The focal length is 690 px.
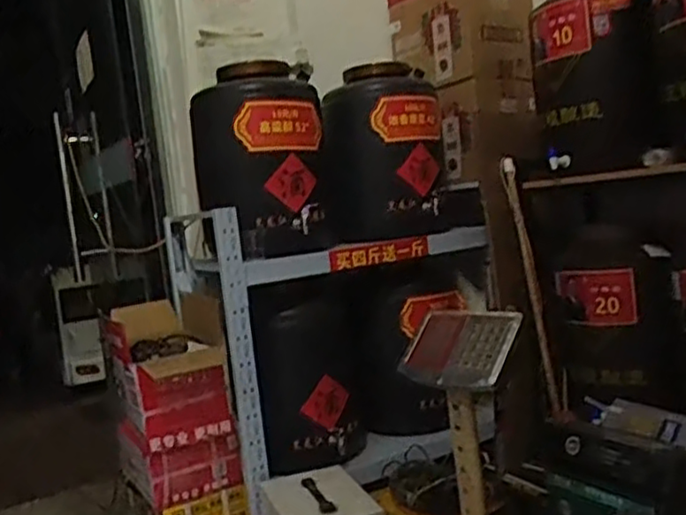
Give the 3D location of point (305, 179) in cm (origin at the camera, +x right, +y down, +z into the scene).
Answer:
(-8.4, -17.5, 153.9)

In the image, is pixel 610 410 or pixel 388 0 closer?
pixel 610 410

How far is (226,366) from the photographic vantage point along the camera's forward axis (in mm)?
1495

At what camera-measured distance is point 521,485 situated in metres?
1.625

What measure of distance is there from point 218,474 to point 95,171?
107.5cm

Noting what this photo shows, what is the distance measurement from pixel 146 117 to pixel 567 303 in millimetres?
1167

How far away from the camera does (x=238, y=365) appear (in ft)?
4.915

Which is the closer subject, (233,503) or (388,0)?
(233,503)

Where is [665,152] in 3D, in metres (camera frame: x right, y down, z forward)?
(0.684, -0.222, 1.465)

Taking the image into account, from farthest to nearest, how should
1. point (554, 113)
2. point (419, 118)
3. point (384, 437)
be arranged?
point (384, 437), point (419, 118), point (554, 113)

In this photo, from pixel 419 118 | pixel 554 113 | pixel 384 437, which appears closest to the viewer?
pixel 554 113

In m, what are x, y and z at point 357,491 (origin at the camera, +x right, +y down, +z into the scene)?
(0.030, 0.481, 1.418)

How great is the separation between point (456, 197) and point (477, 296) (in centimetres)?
28.6

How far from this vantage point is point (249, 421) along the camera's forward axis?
1.517 m

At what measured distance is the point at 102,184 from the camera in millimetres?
2118

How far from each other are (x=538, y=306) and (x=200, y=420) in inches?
32.18

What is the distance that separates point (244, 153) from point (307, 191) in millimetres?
160

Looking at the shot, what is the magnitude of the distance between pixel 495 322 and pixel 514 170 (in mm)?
536

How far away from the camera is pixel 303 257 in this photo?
5.184ft

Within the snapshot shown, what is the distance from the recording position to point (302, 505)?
1380 millimetres

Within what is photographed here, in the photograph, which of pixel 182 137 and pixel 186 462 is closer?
pixel 186 462

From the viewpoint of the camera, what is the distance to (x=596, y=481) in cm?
134.6

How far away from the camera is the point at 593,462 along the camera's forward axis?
1.354 m
